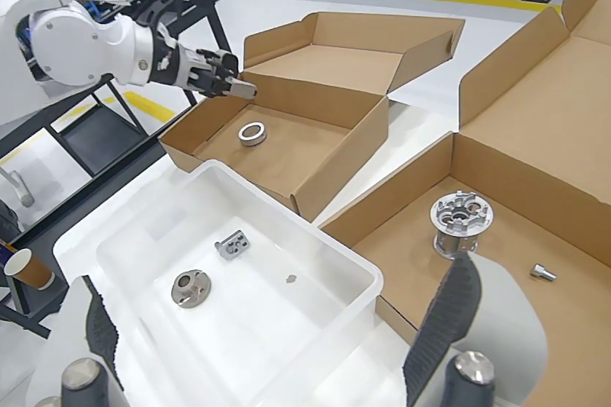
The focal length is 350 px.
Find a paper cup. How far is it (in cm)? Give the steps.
Location: (22, 266)
Edges: (12, 256), (45, 288)
Apparent span = √((45 − 12)² + (288 − 256)²) = 46 px
True span ≈ 11.3 cm
Depth = focal length × true span ÷ apparent span = 350 × 11.3 ÷ 46 = 86.0 cm
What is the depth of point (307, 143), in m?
0.581
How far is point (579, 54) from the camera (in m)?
0.388
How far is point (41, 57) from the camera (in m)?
0.362
